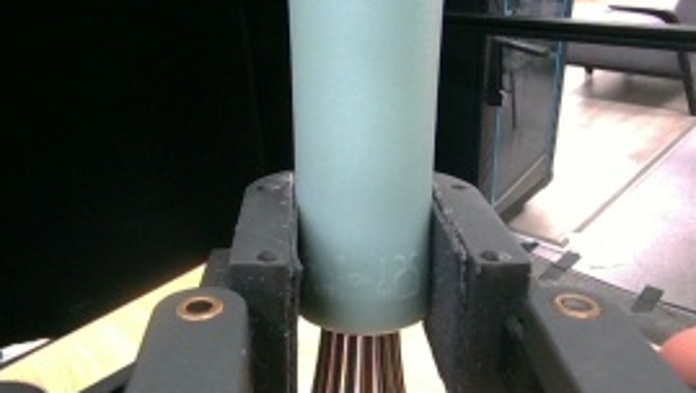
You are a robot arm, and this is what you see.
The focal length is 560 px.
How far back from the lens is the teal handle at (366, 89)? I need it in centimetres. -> About 8.2 centimetres.
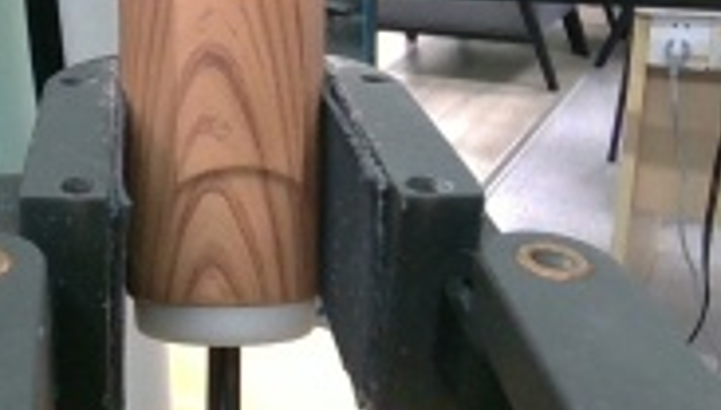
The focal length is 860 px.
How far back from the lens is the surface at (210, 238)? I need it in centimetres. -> About 9.3 centimetres.
